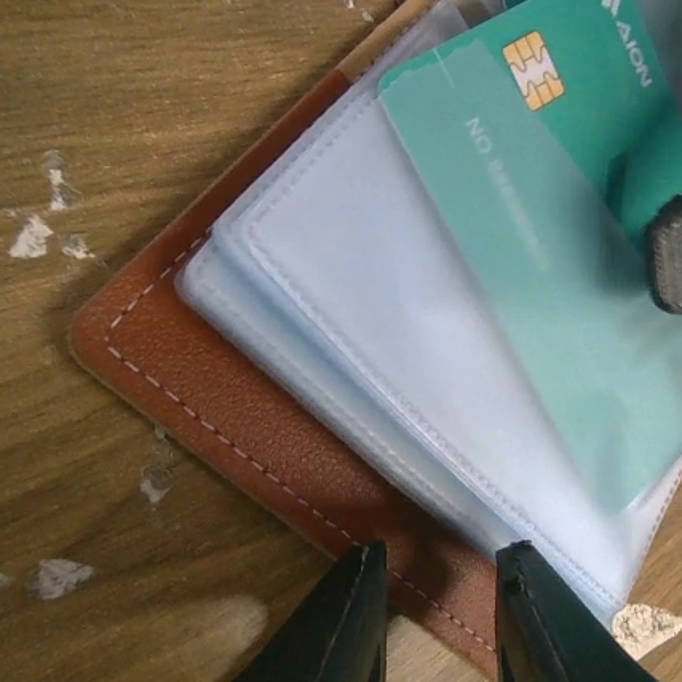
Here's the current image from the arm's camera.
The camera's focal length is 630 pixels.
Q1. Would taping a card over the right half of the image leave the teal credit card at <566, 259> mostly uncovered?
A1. No

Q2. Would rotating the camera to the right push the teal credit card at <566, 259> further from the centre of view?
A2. No

